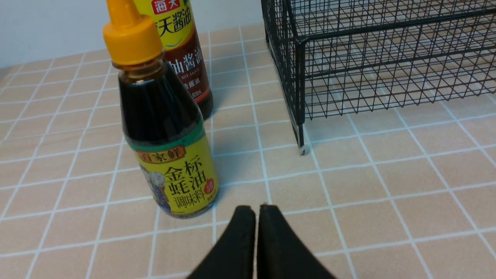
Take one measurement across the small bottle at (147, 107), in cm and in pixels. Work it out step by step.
True size ≈ 4.6 cm
Opposite edges: (121, 114), (192, 97)
Apparent size = sqrt((192 - 121)^2 + (114 - 97)^2) = 73 px
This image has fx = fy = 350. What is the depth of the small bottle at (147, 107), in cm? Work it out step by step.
Depth = focal length * true size / apparent size = 350 * 4.6 / 73 = 22.1 cm
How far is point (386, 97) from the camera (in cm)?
37.1
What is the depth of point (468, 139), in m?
0.318
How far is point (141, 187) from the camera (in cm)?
31.1
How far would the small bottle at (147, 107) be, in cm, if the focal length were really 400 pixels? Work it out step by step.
Depth = focal length * true size / apparent size = 400 * 4.6 / 73 = 25.2 cm
